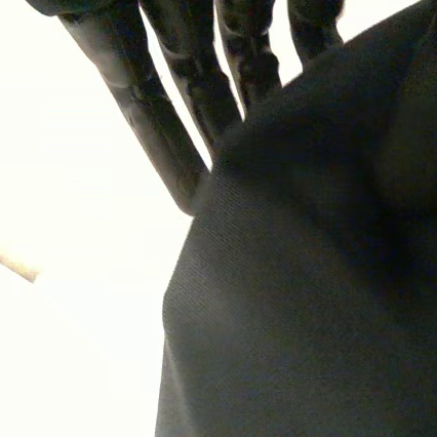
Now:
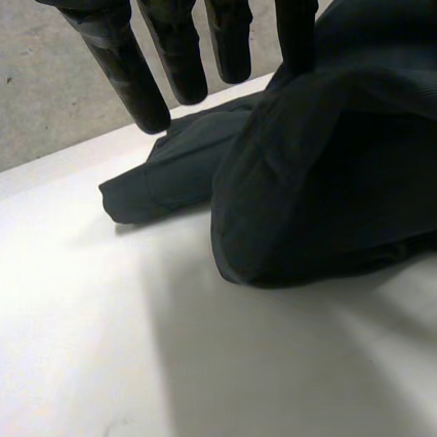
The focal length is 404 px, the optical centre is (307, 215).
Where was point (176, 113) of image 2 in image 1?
[299, 66]
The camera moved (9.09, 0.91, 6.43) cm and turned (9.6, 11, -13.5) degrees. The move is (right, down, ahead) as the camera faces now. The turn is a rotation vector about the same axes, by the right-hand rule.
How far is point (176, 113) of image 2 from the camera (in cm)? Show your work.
In image 1: (299, 66)
Lens distortion: small
Without the rotation = (299, 66) rotated by (-9.6, -11, 13.5) degrees = (249, 130)
Shift in x = 249 - 176 = 73 px
Pixels from centre = 249 - 307 = -58 px
Depth = (focal length × move right - pixels from centre × move ahead) / shift = (404 × 9.09 - (-58) × 6.43) / 73 = (3672.36 - (-372.94)) / 73 = 4045.3 / 73 = 55.4 cm
